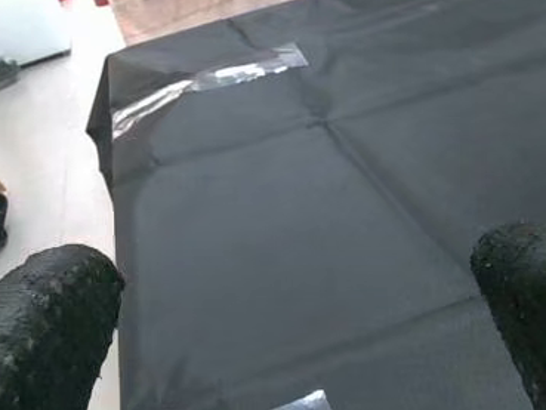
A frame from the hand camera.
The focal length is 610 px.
Give me the range from the camera to point (164, 0). Report lengths in millimeters. Leave out the unit.
Answer:
1073
How far away does point (184, 324) sit from the point where this was shot, in millimeters? Leave out the unit.
Answer:
248
what depth is point (370, 287) at
Report lengths in millimeters. Leave out the unit.
Answer:
241
Point (318, 199) and point (228, 268): distance, in millimeters? Leave out the unit.
Answer:
62
Point (534, 144) is how far from point (184, 324), in millimeters? Leave out the unit.
Answer:
193
Say the depth of point (228, 268). Report lengths in millimeters. Leave out the unit.
Answer:
273
Of point (412, 11) and point (534, 144), which is a longer way from the camera?
Answer:
point (412, 11)
For this image, determine the depth of point (318, 199). Report lengths in millimeters. Leave out the unit.
Answer:
304
